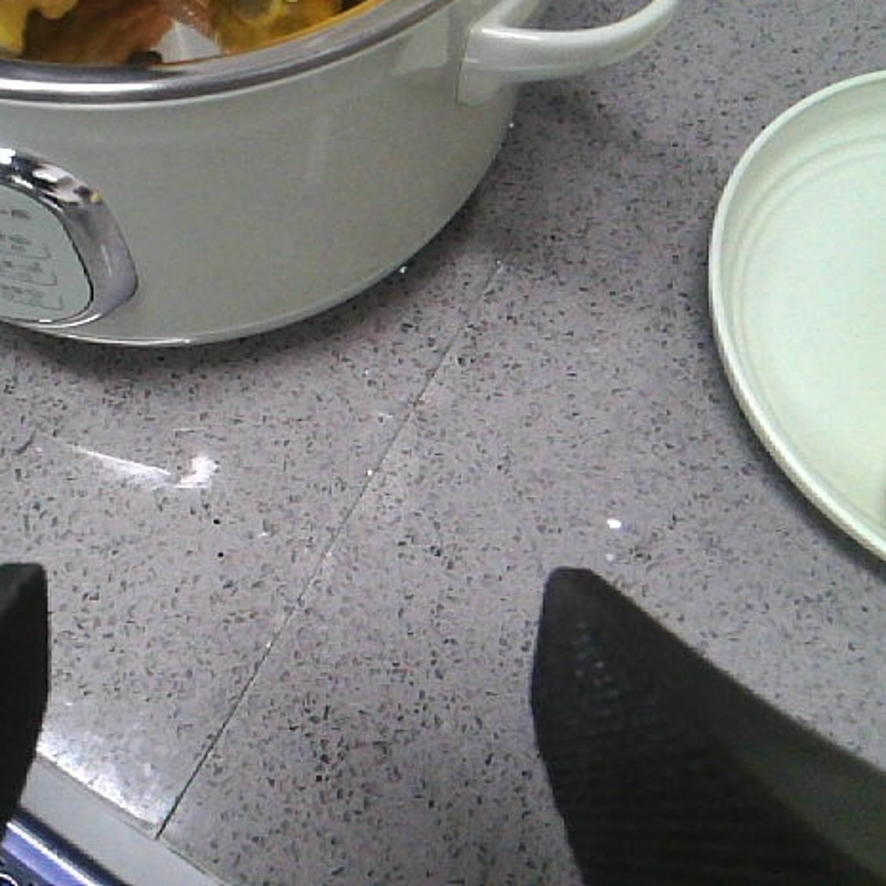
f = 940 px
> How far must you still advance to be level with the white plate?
9.3 inches
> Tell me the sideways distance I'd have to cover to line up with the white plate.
right 7.2 inches
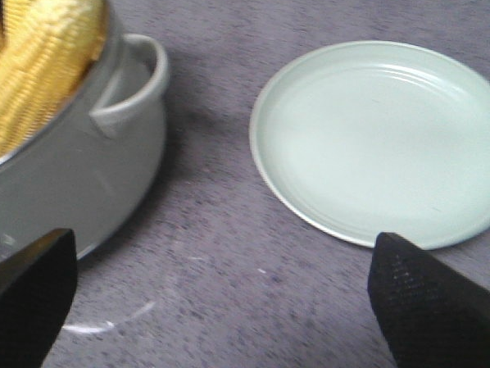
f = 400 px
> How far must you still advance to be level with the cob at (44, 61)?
5.4 inches
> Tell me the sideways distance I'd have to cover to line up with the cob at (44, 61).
left 4.1 inches
